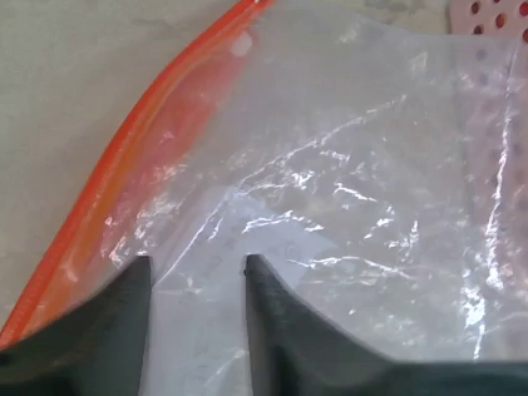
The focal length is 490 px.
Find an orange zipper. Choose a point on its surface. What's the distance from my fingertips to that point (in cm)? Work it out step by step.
Where the fingertips would meet: pixel (197, 265), depth: about 14.8 cm
Orange zipper: pixel (65, 273), depth: about 19.3 cm
Ahead = object depth - fingertip depth = 19.3 - 14.8 = 4.5 cm
Right of the fingertips: about -5.5 cm
Down from the fingertips: about 1.1 cm
Distance = sqrt(ahead^2 + right^2 + down^2) = sqrt(4.5^2 + (-5.5)^2 + 1.1^2) = 7.2 cm
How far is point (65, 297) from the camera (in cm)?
19.6
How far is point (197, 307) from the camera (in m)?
0.215
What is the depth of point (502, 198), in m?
0.259
